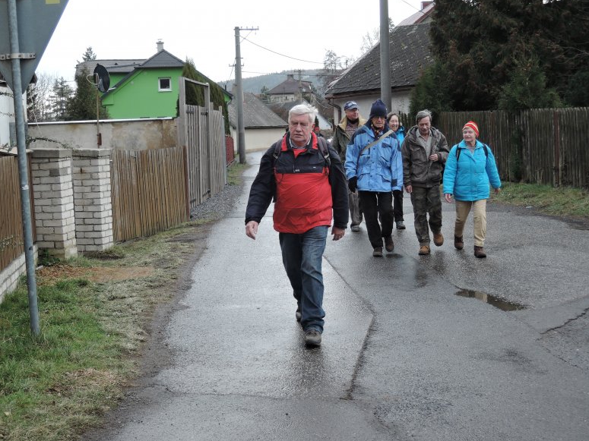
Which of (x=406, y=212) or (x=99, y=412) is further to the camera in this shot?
(x=406, y=212)

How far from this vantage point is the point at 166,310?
724 cm

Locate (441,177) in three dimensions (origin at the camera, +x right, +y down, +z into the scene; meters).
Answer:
(1.89, -0.54, 10.09)

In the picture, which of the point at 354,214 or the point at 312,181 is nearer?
the point at 312,181

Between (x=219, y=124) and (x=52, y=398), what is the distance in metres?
17.4

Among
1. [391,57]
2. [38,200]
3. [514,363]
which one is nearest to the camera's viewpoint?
[514,363]

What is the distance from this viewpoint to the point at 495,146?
19.9 meters

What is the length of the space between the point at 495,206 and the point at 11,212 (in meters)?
10.2

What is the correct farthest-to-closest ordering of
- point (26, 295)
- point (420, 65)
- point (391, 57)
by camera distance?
point (391, 57), point (420, 65), point (26, 295)

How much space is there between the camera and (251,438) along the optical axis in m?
4.19

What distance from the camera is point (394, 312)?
6962mm

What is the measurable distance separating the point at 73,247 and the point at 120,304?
262 centimetres

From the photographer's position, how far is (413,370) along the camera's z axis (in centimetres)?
529

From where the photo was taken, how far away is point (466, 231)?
11.9m

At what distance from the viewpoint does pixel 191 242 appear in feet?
37.8

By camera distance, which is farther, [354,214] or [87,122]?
[87,122]

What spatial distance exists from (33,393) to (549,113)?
14.6m

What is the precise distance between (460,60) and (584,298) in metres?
15.7

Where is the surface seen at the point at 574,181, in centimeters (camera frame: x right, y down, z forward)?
(571, -79, 1608)

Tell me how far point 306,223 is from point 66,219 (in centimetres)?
427

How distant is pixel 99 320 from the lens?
6559mm

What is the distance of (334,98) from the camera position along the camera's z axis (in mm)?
36524

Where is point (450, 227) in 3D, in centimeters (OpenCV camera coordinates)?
(246, 11, 1245)
